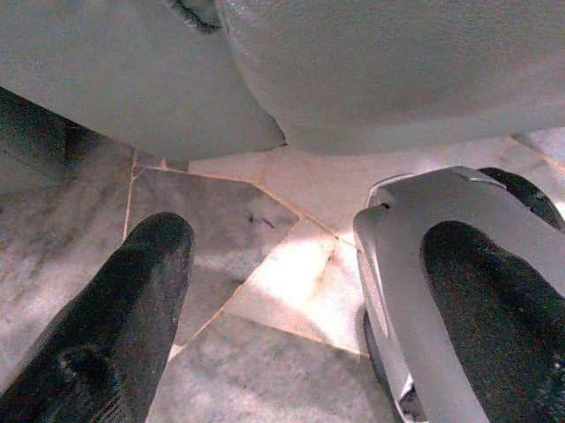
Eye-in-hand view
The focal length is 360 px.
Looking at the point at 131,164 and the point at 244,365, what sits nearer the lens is the point at 244,365.
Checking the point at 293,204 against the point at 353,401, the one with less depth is the point at 353,401.
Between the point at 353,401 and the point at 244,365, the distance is 15.2cm.
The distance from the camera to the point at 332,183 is 54.6cm.
